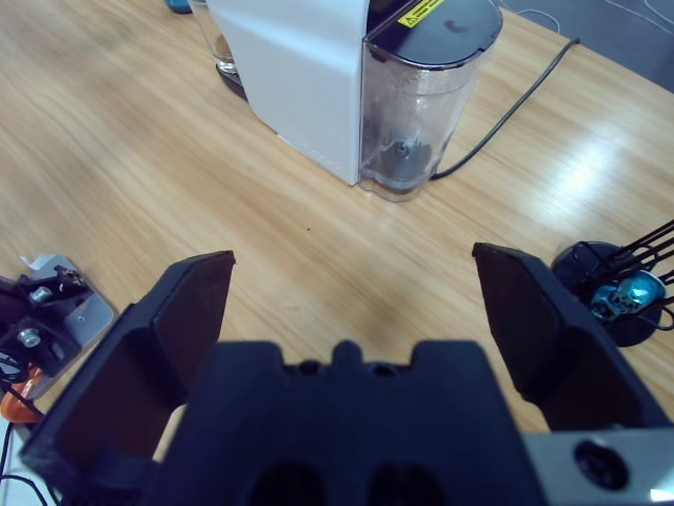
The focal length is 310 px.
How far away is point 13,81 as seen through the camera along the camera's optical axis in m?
0.448

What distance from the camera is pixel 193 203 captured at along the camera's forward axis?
36.4 centimetres

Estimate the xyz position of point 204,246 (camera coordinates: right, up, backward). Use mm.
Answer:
(-155, 24, -345)

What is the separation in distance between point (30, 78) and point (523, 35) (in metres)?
0.753

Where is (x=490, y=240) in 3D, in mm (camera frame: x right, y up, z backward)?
(159, 30, -344)

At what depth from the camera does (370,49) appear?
217mm

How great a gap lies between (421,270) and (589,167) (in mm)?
255

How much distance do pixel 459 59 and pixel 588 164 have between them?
11.04 inches

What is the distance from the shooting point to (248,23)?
0.908 feet

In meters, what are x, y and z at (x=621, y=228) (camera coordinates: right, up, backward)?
(0.312, 0.045, -0.348)

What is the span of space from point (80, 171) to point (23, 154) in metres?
0.099

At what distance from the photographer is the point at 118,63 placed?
453 millimetres

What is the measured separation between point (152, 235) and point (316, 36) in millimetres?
265

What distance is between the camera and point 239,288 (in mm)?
327

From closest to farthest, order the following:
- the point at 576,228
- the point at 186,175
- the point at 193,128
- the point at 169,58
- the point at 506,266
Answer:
the point at 506,266
the point at 576,228
the point at 186,175
the point at 193,128
the point at 169,58

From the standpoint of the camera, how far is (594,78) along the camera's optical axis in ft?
1.422

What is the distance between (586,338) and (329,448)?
6.3 centimetres

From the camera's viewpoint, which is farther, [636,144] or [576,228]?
[636,144]

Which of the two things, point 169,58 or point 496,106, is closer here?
point 496,106

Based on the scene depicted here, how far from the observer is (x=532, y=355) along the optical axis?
0.083m

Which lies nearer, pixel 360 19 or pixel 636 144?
pixel 360 19

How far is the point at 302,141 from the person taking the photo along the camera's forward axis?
36.7 cm

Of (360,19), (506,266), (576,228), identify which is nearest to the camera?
(506,266)
